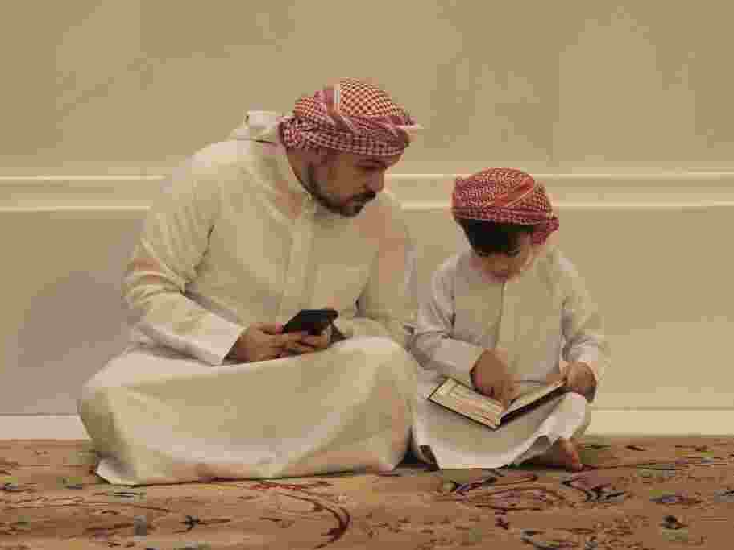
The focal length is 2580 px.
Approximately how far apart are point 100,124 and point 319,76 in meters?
0.85

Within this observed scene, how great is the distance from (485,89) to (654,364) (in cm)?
123

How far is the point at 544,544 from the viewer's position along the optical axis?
250 inches

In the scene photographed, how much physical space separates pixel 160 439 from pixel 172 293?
586 millimetres

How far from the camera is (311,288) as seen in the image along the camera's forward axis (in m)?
8.43

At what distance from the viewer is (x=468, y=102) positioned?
32.4 ft

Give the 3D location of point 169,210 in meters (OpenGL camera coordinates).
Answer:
(-0.63, 0.21, -8.23)

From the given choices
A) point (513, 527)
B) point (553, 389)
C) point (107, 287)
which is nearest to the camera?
point (513, 527)

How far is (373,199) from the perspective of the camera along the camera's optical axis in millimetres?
8427

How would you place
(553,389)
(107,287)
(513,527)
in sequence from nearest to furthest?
1. (513,527)
2. (553,389)
3. (107,287)

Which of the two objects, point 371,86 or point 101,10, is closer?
point 371,86

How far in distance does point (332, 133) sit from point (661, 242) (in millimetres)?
2098

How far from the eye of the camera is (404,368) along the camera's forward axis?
8043 mm

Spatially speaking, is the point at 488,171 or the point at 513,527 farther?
the point at 488,171

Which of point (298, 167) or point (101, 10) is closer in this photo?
point (298, 167)

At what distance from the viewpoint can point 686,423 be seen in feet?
30.4

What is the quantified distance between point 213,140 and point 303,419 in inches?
84.5

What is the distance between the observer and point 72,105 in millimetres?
9812

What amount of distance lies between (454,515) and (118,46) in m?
3.51

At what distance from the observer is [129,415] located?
25.6ft

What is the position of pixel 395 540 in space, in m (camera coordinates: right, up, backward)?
(0.07, -0.67, -6.47)

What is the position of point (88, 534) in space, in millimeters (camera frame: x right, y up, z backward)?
(-709, -660, -6567)

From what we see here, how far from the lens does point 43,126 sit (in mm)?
9818
